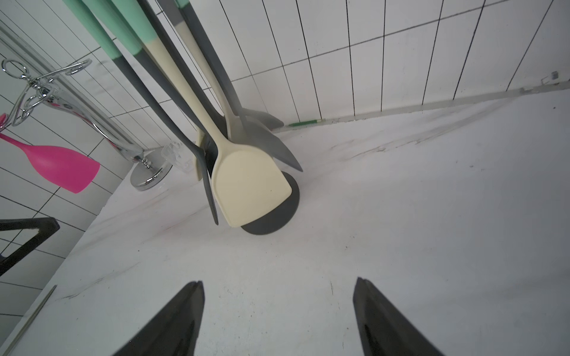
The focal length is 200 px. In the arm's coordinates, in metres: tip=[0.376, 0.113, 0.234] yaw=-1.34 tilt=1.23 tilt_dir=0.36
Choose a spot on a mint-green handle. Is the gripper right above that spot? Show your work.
Mint-green handle: pixel (101, 39)
Going straight down, the gripper lands at: (335, 342)
Offset right in the picture ≈ -0.117 m
Offset up in the picture ≈ 0.157 m
Picture right, in the arm's axes = (cos(yaw), sin(yaw)) = (cos(-1.34), sin(-1.34)) = (0.229, -0.973)
Picture up, in the arm's axes = (-sin(yaw), cos(yaw)) = (0.973, 0.229)
Move = offset right × picture right + offset up × picture up = -0.117 × (0.229, -0.973) + 0.157 × (0.973, 0.229) = (0.126, 0.150) m
Target = tip + move = (0.376, 0.113) + (0.126, 0.150) = (0.502, 0.263) m
Distance to move = √(0.126² + 0.150²) = 0.196 m
Lined up (within 0.02 m)? 0.196 ≥ 0.02, so no
